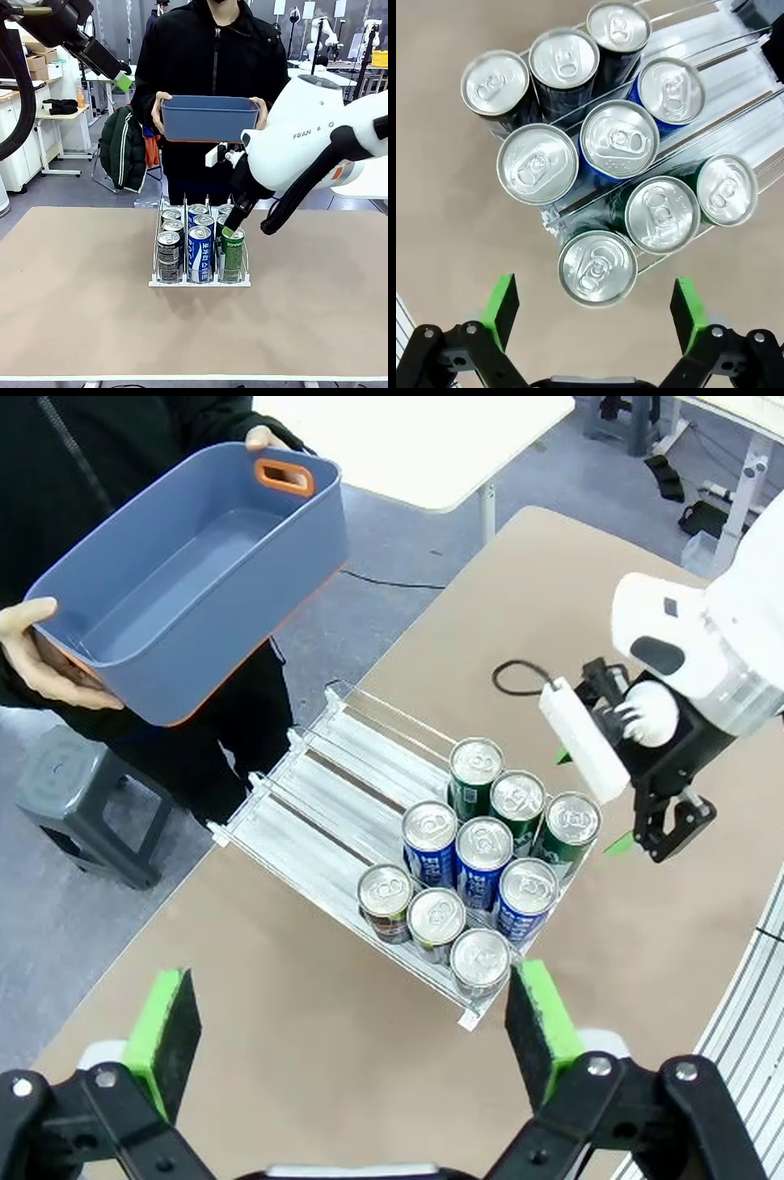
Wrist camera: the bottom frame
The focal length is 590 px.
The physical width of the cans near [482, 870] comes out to 4.3 centimeters.
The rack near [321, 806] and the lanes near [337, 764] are 6.0 centimeters apart.
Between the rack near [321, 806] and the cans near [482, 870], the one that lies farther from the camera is the rack.
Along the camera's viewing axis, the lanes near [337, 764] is 72.7 centimeters out.
